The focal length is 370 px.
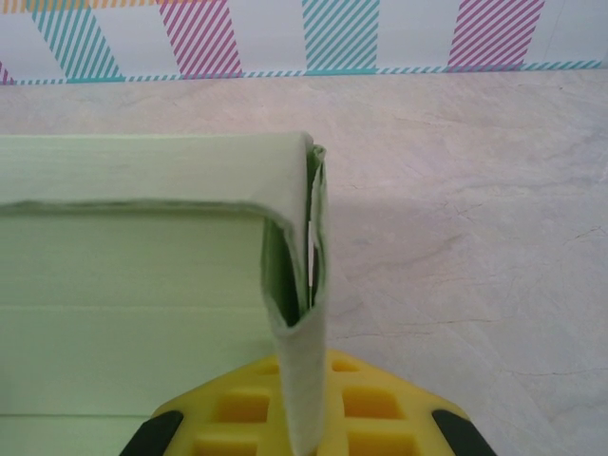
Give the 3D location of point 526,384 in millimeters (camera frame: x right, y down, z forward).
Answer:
(130, 89, 212)

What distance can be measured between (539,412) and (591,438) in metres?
0.024

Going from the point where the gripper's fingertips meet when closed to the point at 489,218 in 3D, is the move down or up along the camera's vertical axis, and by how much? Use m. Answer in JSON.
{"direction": "up", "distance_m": 0.043}

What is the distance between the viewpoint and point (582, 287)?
246mm

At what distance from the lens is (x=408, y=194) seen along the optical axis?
12.39 inches

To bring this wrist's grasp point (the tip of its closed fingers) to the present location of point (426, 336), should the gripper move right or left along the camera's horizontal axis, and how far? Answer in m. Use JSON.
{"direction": "right", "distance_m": 0.078}

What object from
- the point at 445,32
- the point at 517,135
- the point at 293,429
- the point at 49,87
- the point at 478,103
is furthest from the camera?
the point at 49,87

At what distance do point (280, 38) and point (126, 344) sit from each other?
444 millimetres

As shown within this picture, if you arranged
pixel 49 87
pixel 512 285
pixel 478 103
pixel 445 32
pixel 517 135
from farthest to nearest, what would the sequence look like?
pixel 49 87, pixel 445 32, pixel 478 103, pixel 517 135, pixel 512 285

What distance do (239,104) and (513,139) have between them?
0.943ft

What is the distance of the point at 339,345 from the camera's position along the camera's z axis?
0.776 ft

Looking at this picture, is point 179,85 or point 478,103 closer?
point 478,103

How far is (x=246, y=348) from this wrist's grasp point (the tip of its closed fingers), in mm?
18

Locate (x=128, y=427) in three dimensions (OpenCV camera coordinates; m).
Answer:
(-0.058, 0.067, 0.126)

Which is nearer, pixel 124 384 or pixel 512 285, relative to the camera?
pixel 124 384

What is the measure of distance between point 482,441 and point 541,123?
391 millimetres

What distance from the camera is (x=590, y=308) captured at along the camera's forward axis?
23.7 cm

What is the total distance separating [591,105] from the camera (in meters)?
0.369

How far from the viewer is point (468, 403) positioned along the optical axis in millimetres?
208

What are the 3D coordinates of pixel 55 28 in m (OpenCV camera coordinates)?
(-0.317, -0.261, 0.480)

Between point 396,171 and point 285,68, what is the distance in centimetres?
24.3

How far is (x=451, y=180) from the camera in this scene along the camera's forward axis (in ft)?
1.050

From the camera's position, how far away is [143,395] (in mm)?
118

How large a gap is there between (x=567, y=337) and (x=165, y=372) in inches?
9.27

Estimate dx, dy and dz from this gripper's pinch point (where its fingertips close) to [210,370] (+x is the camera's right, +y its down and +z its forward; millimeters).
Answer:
(-27, 6, 15)

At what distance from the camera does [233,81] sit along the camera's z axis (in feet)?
1.524
